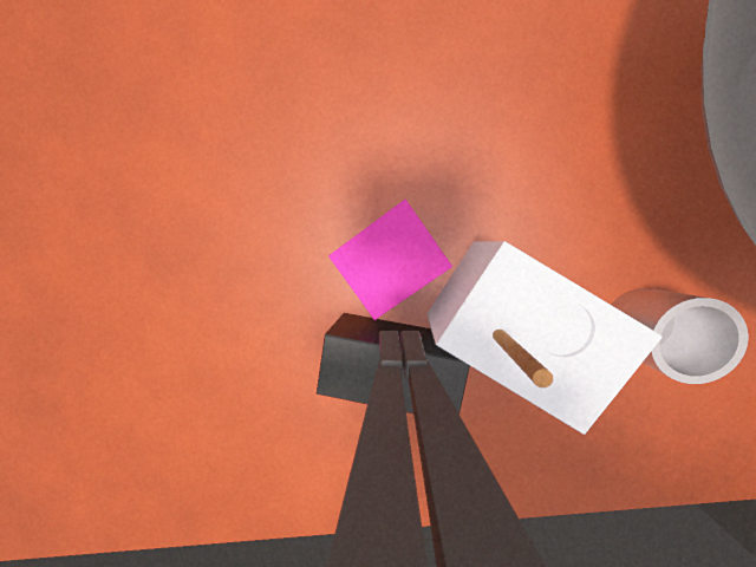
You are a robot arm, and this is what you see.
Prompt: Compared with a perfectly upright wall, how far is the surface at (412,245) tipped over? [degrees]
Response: ~90°

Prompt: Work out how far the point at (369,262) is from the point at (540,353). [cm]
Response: ~10 cm

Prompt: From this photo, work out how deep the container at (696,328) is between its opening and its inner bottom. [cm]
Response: ~4 cm

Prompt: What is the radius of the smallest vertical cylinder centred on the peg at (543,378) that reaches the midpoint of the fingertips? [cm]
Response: ~5 cm

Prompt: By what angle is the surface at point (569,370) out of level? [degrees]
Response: ~0°

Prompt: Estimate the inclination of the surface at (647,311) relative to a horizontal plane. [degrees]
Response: ~89°

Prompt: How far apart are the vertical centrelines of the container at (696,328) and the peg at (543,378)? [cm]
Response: ~11 cm

